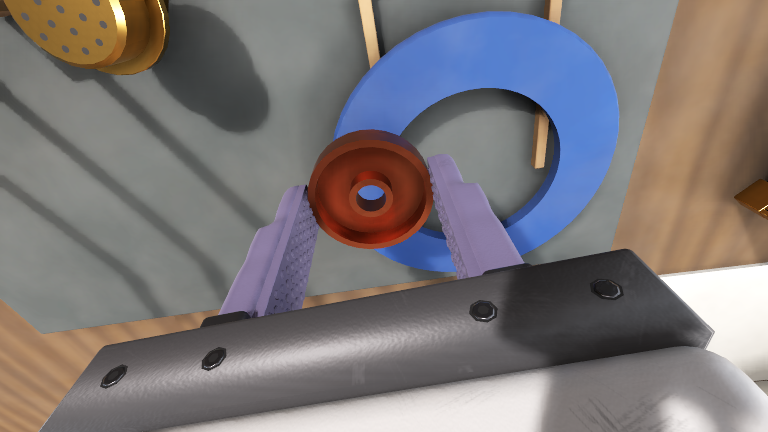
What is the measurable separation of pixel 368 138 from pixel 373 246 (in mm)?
52

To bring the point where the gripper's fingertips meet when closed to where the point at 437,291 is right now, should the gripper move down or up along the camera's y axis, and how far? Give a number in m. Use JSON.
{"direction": "down", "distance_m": 0.026}

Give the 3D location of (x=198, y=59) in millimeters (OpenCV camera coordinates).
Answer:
(-97, -82, 176)

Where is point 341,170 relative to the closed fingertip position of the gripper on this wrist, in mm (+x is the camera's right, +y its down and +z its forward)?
(-13, -8, -6)

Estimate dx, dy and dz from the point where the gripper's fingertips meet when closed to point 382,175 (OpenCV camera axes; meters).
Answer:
(0.005, -0.006, -0.006)

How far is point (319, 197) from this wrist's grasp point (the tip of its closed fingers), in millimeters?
24

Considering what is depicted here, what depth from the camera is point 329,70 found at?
18.0 centimetres

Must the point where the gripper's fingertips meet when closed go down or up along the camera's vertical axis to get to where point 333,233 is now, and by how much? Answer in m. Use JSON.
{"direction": "down", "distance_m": 0.020}

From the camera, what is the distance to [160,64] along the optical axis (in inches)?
6.94

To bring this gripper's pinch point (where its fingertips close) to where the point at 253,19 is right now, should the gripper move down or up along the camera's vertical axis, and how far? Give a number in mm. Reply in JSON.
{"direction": "up", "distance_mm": 85}

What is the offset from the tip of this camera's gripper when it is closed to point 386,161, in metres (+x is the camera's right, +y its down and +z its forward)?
(0.007, -0.012, -0.007)

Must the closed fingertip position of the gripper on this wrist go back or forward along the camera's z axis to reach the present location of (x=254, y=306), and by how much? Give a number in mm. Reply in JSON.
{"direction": "back", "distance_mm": 61}

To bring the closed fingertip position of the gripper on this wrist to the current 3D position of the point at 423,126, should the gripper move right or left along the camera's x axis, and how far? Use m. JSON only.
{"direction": "right", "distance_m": 0.029}

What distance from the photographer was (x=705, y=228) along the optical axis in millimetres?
261

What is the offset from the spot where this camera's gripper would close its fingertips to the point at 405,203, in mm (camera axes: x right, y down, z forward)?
(16, 6, 5)

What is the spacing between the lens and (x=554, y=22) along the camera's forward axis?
157 millimetres

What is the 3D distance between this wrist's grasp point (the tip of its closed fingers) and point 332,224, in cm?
2.4

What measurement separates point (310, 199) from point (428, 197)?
5.1 centimetres

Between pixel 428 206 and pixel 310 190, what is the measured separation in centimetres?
5.1

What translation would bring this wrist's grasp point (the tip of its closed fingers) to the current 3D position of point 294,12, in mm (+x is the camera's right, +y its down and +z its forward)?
(-38, -88, 13)
